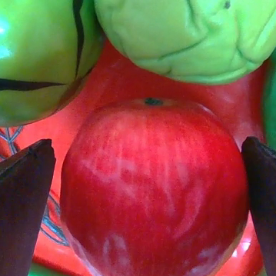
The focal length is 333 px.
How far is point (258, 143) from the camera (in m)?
0.132
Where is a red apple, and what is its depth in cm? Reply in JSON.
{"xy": [154, 203], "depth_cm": 10.5}
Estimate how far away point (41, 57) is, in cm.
9.9
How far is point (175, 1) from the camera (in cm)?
8.6
